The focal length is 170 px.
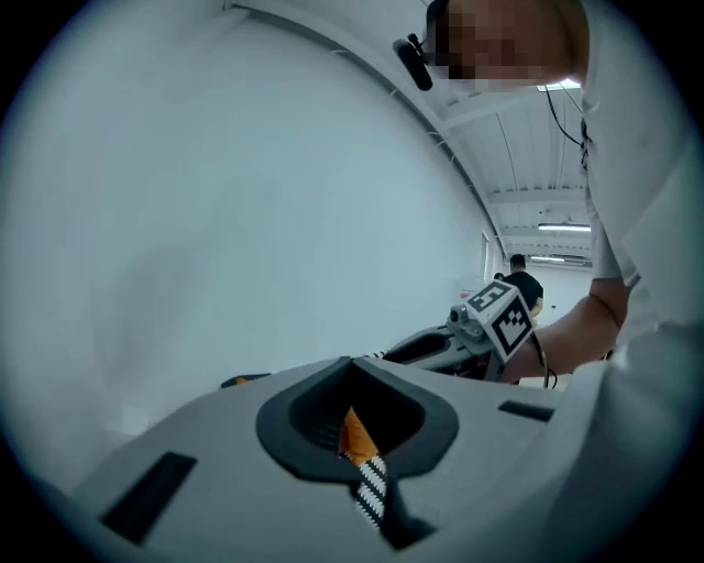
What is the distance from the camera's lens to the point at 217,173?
1.583ft

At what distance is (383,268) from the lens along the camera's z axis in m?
1.086

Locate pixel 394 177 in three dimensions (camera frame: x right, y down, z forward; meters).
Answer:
(0.305, -0.772, 1.099)

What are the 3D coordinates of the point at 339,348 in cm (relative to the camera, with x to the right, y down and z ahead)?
(-7.8, 37.8, 89.5)

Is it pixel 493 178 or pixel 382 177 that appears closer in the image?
pixel 382 177

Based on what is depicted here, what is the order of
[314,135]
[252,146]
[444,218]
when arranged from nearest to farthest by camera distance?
[252,146] → [314,135] → [444,218]

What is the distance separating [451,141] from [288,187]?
2.162m

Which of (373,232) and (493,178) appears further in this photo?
(493,178)

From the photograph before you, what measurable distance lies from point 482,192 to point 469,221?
84.0cm

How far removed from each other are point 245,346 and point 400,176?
1.477 meters

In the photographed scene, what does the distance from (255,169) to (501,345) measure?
91.9 centimetres

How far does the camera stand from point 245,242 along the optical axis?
0.599m

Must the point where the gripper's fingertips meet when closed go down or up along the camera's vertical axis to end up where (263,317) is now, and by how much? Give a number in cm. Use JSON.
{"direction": "down", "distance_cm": 10.4}

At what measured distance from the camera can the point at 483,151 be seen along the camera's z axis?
1598 millimetres

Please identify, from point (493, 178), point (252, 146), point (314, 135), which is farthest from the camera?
point (493, 178)

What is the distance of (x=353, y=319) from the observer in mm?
951

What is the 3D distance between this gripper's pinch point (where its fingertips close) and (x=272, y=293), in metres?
0.677

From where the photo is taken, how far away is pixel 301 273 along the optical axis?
2.493 feet

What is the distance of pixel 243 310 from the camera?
61.0 cm

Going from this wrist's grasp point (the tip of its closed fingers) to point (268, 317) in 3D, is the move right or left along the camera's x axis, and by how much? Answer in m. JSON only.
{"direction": "left", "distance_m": 0.379}

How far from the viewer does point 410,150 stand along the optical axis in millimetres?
1200

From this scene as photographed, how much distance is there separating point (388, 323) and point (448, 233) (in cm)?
128.8

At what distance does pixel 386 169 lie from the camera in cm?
104.5

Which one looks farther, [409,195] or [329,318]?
[409,195]

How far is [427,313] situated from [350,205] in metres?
1.187

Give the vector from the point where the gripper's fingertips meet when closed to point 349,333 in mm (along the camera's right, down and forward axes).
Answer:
(-31, 252, 826)

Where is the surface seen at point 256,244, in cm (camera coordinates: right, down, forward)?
(-40.1, -15.3, 62.7)
